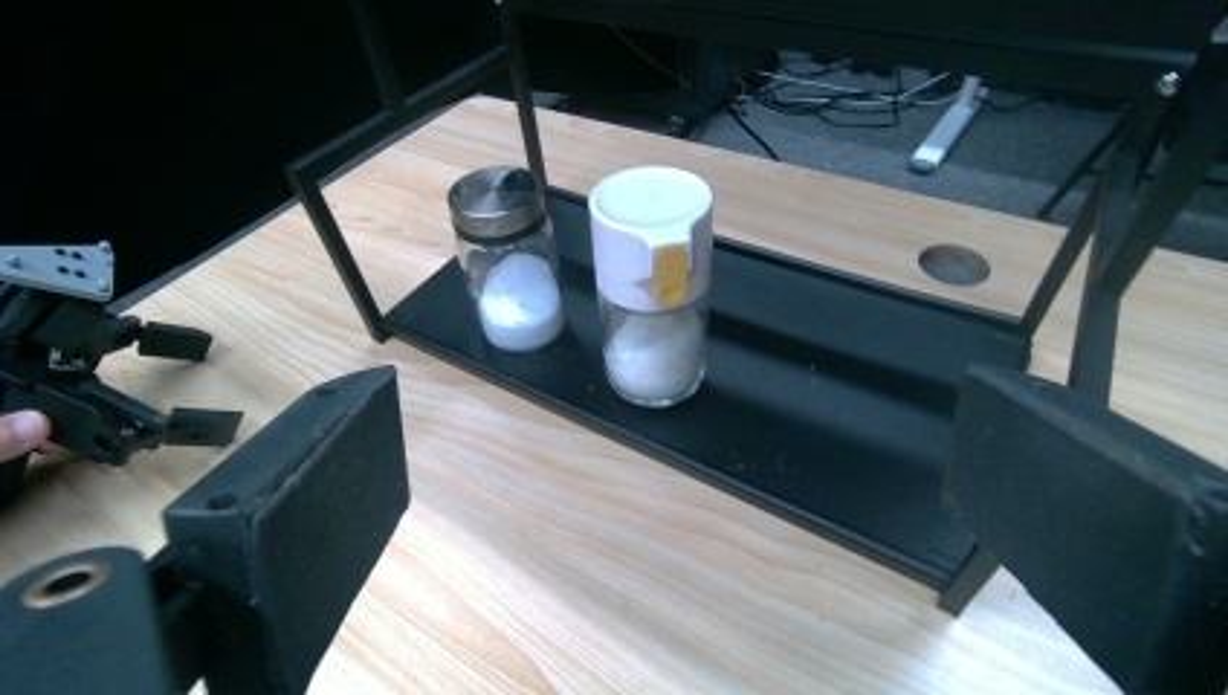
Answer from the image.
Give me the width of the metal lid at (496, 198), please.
5.2 cm
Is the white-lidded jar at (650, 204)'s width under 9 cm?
yes
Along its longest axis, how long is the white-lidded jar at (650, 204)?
13.3 cm
